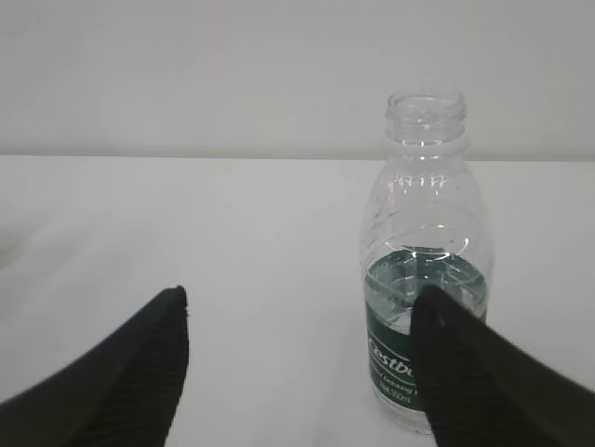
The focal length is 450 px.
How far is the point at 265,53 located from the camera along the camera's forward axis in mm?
483

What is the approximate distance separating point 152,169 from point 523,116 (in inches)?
16.57

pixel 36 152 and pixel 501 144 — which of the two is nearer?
pixel 501 144

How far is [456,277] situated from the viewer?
0.189 m

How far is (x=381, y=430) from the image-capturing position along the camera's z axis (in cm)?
24.4

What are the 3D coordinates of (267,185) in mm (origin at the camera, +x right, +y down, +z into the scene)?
(-35, -23, 494)

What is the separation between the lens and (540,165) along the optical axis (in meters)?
0.445

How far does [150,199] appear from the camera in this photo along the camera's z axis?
50.2 centimetres

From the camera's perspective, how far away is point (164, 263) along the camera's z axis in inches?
15.74

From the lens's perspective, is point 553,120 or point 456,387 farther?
point 553,120

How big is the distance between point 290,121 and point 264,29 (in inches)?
4.02

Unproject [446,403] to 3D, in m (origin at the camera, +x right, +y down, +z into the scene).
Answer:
(0.031, 0.041, 0.096)

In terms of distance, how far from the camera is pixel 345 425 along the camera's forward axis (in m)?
0.250

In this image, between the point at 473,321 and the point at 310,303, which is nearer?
the point at 473,321

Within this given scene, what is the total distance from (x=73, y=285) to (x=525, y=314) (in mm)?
350

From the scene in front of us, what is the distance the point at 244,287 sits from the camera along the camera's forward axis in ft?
1.176

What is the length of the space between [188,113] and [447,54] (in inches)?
11.75

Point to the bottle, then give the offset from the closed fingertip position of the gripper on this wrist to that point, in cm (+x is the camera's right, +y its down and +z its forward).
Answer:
[424,233], offset (5.2, -1.5, 6.5)
